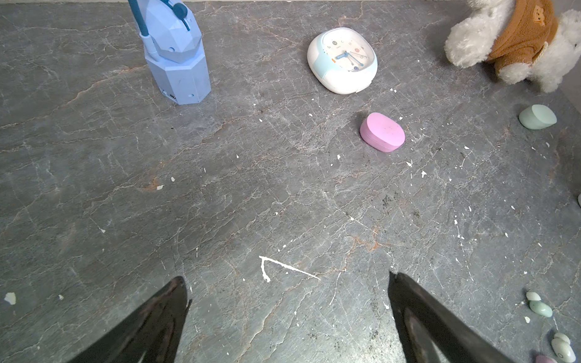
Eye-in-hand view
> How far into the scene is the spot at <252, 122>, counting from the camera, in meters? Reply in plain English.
Along the camera's viewing axis, the spot at <252, 122> is 0.271 m out.
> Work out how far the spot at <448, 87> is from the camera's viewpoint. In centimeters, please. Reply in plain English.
Measured from the camera, the spot at <448, 87> is 38.4 cm away.
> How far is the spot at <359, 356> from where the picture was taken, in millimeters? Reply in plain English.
The estimated depth of the spot at <359, 356> from the camera is 215 mm.
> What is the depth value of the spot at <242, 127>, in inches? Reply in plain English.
In camera coordinates, the spot at <242, 127> has a depth of 10.5 in.
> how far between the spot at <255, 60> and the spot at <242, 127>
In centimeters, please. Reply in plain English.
Going straight from the spot at <255, 60> to the spot at <242, 127> covers 11.2 cm.
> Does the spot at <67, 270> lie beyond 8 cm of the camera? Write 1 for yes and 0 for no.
1
